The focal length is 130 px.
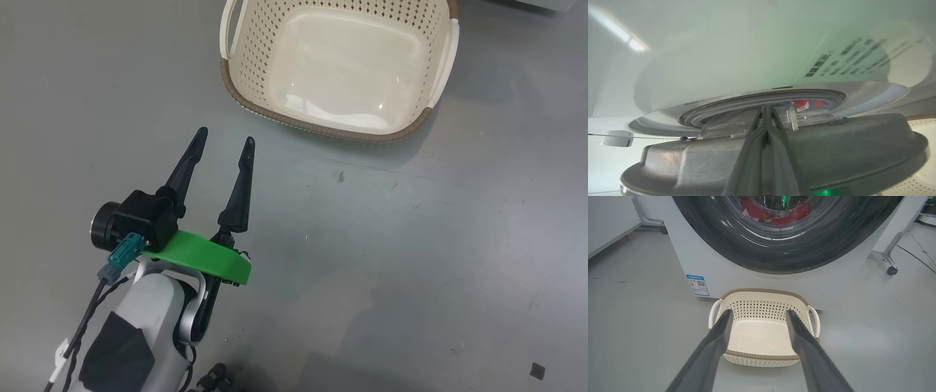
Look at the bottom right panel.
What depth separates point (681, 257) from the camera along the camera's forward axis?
0.396m

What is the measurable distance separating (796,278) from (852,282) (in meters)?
0.518

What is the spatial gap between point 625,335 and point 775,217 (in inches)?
23.53

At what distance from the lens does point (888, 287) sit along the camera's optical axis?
0.752 m

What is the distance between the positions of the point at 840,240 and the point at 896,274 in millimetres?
913

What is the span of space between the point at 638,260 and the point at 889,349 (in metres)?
1.229

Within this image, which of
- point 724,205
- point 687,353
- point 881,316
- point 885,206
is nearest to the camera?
point 885,206

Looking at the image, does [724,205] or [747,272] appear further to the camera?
[747,272]

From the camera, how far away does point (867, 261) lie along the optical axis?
92.8cm

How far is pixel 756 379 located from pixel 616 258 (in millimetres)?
939

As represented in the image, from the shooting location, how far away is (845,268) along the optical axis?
38.7cm

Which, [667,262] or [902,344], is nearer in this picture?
[902,344]

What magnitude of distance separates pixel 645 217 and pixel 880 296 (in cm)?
152.9

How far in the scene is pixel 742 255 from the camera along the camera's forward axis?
34.1 cm

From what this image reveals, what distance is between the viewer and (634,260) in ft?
2.196

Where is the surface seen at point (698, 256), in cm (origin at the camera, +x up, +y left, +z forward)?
(13.0, 18.7, 38.9)

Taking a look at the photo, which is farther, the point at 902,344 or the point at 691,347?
the point at 902,344

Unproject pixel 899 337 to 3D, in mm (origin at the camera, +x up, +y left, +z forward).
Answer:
(-155, -570, 526)

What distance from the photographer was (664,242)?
812 millimetres

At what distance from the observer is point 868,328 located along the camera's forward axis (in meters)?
0.545

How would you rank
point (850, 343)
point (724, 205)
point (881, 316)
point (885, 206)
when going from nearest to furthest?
point (885, 206) < point (724, 205) < point (850, 343) < point (881, 316)

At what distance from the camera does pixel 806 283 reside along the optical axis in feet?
1.435

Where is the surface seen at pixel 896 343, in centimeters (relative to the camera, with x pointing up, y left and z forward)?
(-17.5, -53.4, 50.5)
